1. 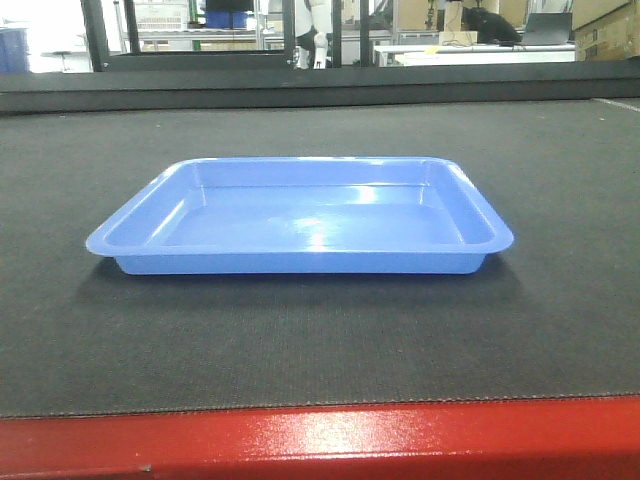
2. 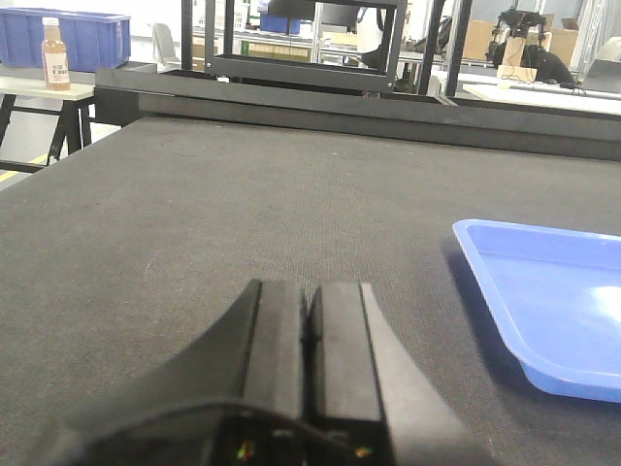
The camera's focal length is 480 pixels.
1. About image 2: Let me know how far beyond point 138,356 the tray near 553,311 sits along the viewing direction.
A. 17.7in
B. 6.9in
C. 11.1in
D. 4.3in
D. 4.3in
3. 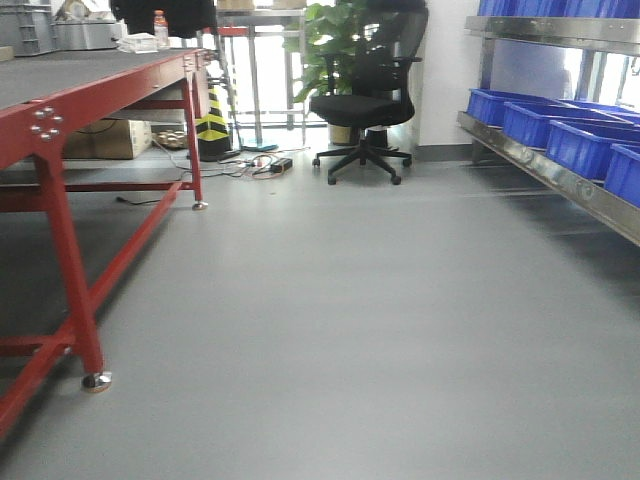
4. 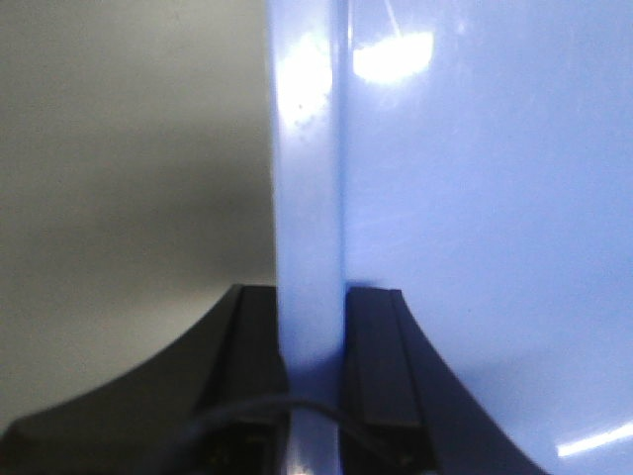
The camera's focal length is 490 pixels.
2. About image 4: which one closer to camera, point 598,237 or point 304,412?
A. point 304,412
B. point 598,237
A. point 304,412
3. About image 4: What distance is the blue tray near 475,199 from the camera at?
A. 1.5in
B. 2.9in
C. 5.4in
C. 5.4in
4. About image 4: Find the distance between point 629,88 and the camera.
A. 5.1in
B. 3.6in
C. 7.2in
A. 5.1in
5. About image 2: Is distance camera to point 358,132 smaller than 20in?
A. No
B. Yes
A. No
